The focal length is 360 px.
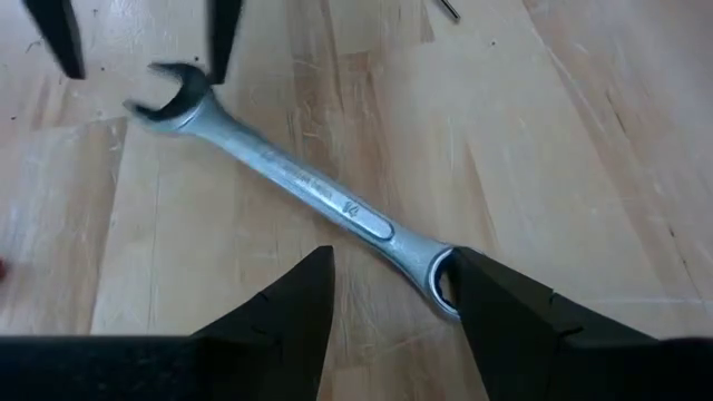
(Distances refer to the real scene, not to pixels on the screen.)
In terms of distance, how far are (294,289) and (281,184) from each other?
0.054 m

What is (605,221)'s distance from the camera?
0.370ft

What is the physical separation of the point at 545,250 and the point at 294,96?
106 mm

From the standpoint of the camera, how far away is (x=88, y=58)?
16.3cm

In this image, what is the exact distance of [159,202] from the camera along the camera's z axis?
0.128m

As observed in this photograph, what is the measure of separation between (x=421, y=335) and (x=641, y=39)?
0.483 feet

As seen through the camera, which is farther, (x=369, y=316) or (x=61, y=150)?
(x=61, y=150)

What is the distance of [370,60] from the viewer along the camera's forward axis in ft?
0.490

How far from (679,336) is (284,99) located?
0.485 feet

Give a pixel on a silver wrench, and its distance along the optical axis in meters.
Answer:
[316,189], 0.116 meters

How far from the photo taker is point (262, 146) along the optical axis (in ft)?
0.404

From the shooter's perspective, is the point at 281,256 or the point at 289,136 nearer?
the point at 281,256

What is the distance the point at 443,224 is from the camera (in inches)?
4.58

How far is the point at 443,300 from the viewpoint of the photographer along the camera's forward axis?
0.340 feet

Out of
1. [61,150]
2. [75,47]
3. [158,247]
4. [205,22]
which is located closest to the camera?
[75,47]

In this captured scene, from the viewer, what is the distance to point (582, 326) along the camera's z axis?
0.200ft

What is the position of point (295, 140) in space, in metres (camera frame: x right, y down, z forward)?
(-0.024, -0.023, 0.134)

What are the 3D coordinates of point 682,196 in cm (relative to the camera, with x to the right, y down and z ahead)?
(10.3, -0.2, 11.4)
